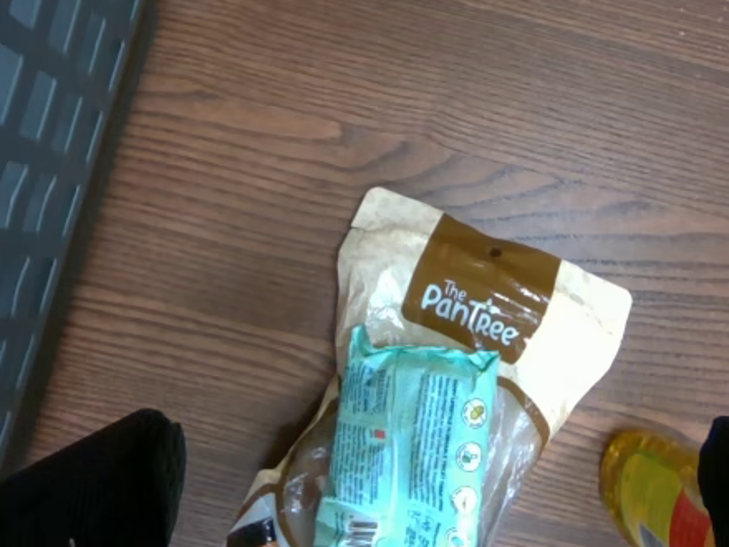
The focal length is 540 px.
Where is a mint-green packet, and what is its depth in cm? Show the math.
Pixel: (410, 458)
Edge pixels: (336, 437), (487, 457)
Size in pixels = sqrt((487 - 336)^2 + (457 - 437)^2) = 152 px
True size ≈ 7.0 cm
Distance from the camera = focal length * true size / size in pixels = 540 * 7.0 / 152 = 24.9 cm
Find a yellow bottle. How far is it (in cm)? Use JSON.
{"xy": [650, 488], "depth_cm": 25.4}
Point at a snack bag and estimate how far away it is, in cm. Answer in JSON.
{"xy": [443, 285], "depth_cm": 27.1}
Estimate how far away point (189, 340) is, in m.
0.296
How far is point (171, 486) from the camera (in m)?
0.097
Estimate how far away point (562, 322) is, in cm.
27.4
